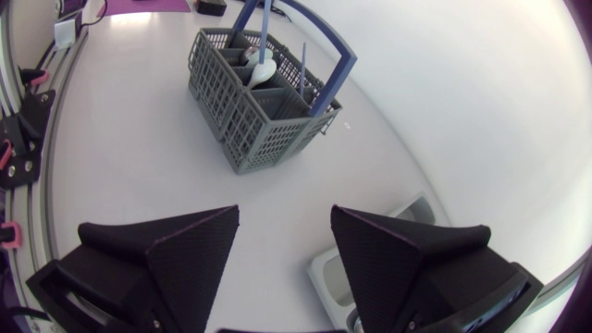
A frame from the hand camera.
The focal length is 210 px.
Query: How distant is pixel (289, 108) from pixel (241, 289) (millimetres)?
Result: Approximately 241 mm.
Query: How distant is pixel (154, 63) from pixel (163, 173) (millimetres)?
Result: Approximately 261 mm.
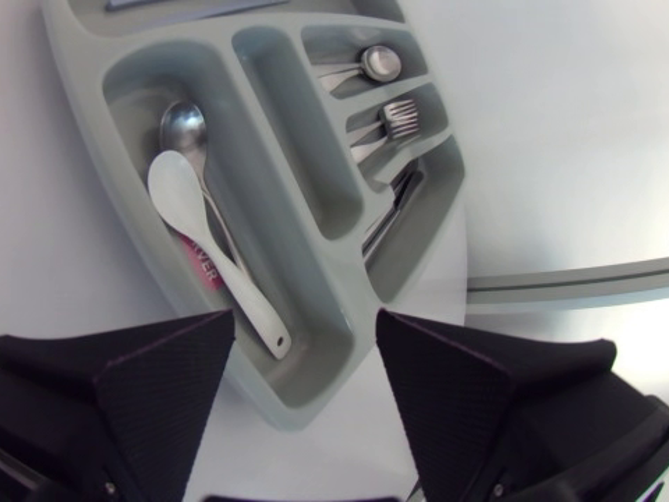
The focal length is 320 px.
Query: How distant is pixel (420, 23) from pixel (464, 69) (millimetres)?
Result: Approximately 124 mm.
Query: How distant is pixel (59, 188) from pixel (402, 297) (millimetres)?
Result: Approximately 211 mm.
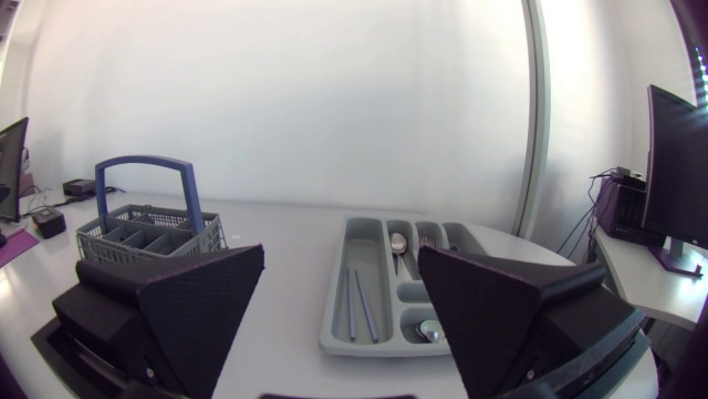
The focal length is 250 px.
Query: How distant is pixel (219, 298) from pixel (448, 278) (millimetres)?
Result: Approximately 83 mm.
Query: How distant is pixel (407, 275) from pixel (200, 226) (millimetres)?
Result: Approximately 342 mm.
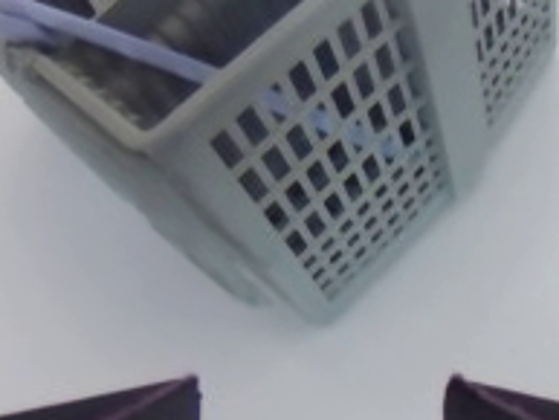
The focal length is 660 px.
Query: How distant is pixel (183, 137) from pixel (522, 175) (millimetres)?
Result: Approximately 142 mm.
Query: How distant is pixel (288, 123) from pixel (476, 328) (millimetres)?
Result: Approximately 102 mm.
